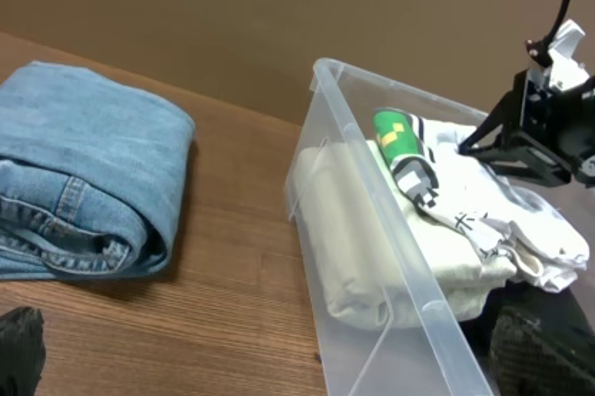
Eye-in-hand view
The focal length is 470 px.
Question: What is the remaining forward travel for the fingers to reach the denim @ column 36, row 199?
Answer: about 17.3 cm

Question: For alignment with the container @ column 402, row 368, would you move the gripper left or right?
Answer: right

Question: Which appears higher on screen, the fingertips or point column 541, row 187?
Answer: point column 541, row 187

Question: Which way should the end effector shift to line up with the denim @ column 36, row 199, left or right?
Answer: left

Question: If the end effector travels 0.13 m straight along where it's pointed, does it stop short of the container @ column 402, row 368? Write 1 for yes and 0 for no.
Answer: 0

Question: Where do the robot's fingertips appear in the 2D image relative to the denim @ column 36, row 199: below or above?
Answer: below

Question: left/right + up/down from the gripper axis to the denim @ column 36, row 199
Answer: 14.4 cm to the left and 6.9 cm down

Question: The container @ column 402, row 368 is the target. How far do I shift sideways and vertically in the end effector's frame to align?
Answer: 6.0 cm to the right and 10.5 cm down

